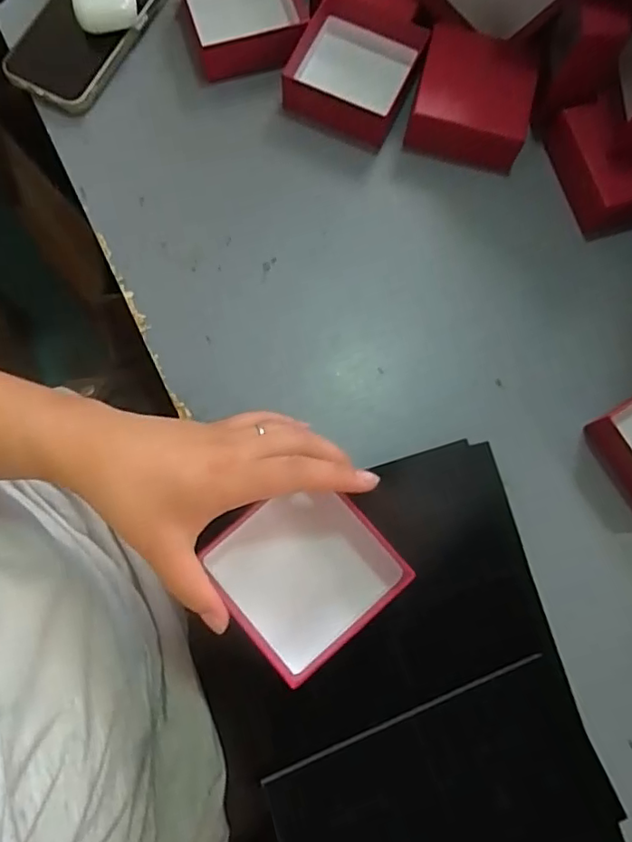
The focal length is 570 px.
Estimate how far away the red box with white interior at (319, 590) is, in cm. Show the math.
Edge pixels: (239, 625), (364, 514)
Physical size ≈ 9.4 cm
Size in the image = √((364 − 239)² + (625 − 514)²) = 167 px
Distance from the camera = focal length × physical size ÷ size in the image = 570 × 9.4 ÷ 167 = 32.1 cm
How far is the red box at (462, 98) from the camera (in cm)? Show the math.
Edge pixels: (491, 37), (458, 163)
Physical size ≈ 10.1 cm
Size in the image = √((491 − 458)² + (163 − 37)²) = 130 px
Distance from the camera = focal length × physical size ÷ size in the image = 570 × 10.1 ÷ 130 = 44.3 cm
